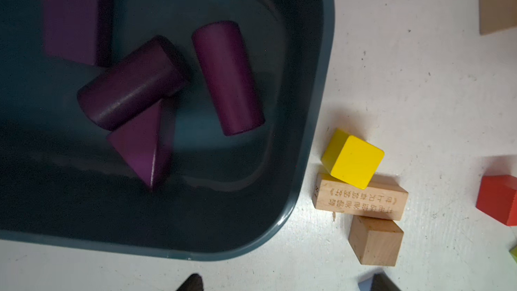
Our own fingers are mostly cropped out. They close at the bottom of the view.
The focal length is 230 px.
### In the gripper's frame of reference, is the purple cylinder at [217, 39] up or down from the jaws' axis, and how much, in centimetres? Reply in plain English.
Move the gripper 8.4 centimetres up.

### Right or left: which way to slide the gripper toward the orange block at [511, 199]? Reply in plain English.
The orange block at [511, 199]? right.

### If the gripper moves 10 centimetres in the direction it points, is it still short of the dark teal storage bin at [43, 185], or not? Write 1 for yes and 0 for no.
0

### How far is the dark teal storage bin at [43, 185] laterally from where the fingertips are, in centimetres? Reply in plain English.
15.6 centimetres to the left, more or less.

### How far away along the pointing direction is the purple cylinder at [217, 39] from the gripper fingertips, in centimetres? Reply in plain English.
The purple cylinder at [217, 39] is 8.7 centimetres ahead.

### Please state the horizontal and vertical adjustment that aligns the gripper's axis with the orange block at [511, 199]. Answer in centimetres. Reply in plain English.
It's 17.8 centimetres to the right and 2.4 centimetres down in the gripper's frame.

